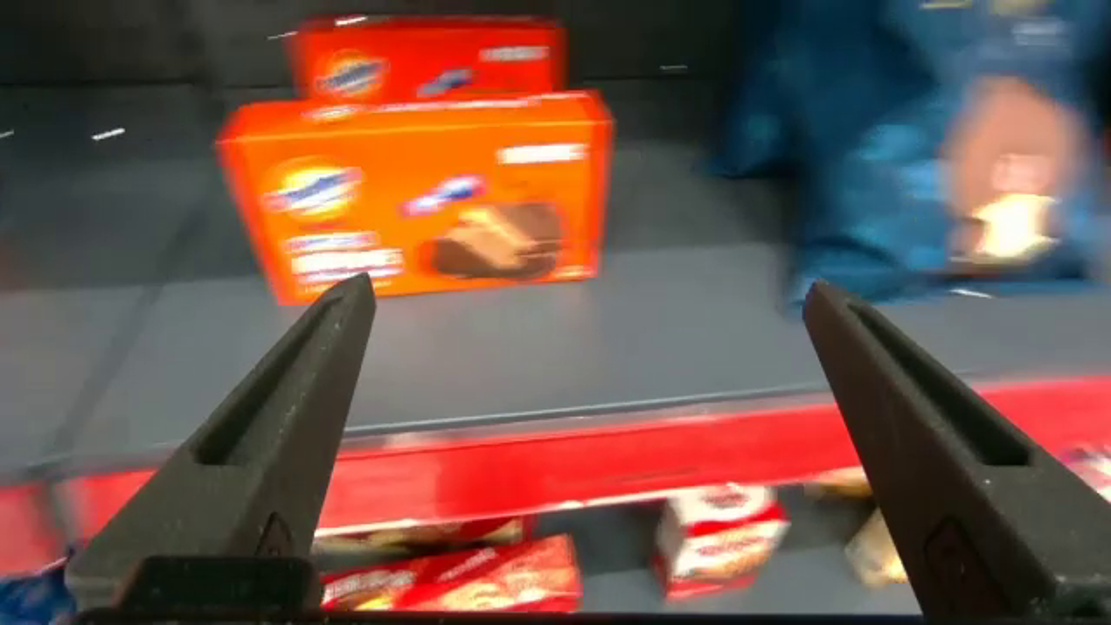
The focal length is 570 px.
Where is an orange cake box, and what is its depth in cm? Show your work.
Position in the image: (438, 197)
Edges: (414, 102), (420, 292)
Apparent size = sqrt((420 - 414)^2 + (292 - 102)^2) = 190 px
Physical size ≈ 10.8 cm
Depth = focal length * physical size / apparent size = 570 * 10.8 / 190 = 32.4 cm
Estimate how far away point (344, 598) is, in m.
0.514
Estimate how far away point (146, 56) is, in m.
0.408
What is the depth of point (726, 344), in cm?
32.2
